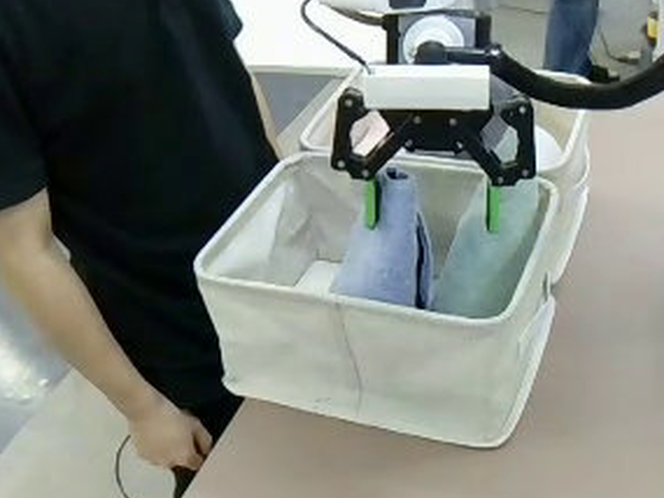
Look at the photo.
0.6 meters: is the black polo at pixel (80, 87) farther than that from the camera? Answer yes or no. Yes
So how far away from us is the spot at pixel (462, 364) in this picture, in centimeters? 64.6 centimeters
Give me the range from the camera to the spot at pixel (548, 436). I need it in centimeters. 69.7 centimeters
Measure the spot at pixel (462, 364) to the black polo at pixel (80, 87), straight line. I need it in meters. 0.447 meters
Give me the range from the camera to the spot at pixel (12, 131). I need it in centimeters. 75.7 centimeters
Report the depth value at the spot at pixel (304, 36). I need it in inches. 60.5 inches
